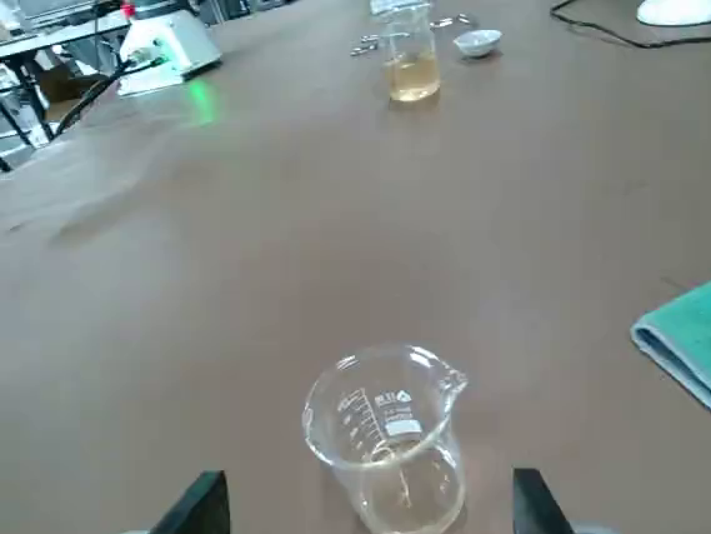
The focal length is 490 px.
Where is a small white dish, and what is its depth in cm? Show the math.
Pixel: (479, 43)
Edges: (454, 43), (497, 43)
Size in pixels = 497 - 454 = 43 px
Physical size ≈ 6.6 cm
Depth = focal length · physical size / size in pixels = 490 · 6.6 / 43 = 75.2 cm
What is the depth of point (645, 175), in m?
0.40
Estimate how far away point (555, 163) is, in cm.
44.2
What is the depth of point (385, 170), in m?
0.50
